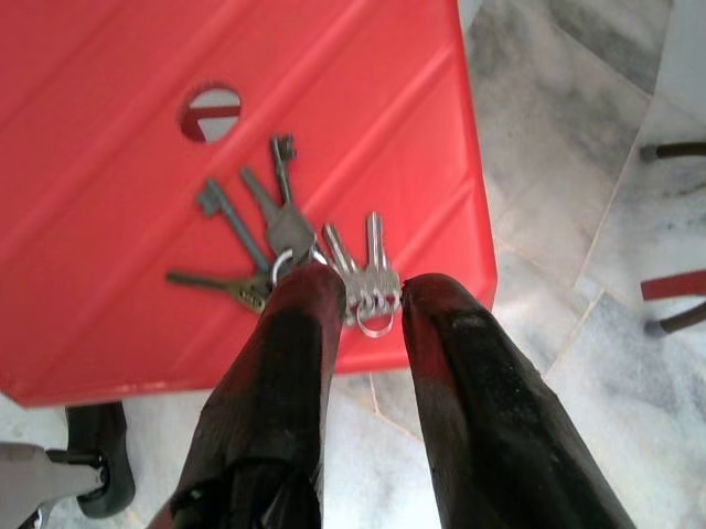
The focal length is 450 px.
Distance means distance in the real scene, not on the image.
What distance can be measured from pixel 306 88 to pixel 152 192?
9.0cm

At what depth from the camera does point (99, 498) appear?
0.557 meters

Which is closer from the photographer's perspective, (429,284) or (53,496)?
(429,284)

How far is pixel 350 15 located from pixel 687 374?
727 mm

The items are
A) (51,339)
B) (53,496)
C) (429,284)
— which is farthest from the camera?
(53,496)

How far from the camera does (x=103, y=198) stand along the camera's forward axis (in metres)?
0.210

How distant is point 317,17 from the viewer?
0.227 meters

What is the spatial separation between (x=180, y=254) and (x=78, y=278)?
0.157 ft

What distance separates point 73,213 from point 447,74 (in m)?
0.195

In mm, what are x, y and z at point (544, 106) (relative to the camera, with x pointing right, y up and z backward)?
(301, 242, -697)

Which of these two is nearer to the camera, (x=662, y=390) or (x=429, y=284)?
(x=429, y=284)

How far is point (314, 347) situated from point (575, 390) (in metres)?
0.697

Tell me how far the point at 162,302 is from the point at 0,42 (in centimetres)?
15.5

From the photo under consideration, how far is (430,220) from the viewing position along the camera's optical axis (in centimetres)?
21.4

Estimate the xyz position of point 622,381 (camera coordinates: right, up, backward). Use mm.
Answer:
(400, -181, -657)

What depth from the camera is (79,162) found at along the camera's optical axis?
212 millimetres

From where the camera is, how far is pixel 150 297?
0.205 metres

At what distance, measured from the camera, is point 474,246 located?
0.215 metres

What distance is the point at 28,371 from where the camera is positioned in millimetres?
201

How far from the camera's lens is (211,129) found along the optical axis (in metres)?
0.217

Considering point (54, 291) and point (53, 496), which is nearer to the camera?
point (54, 291)

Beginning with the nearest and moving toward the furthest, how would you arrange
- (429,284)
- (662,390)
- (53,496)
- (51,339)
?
(429,284) → (51,339) → (53,496) → (662,390)

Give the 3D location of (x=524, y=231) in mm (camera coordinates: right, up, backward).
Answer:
(260, 42, -674)
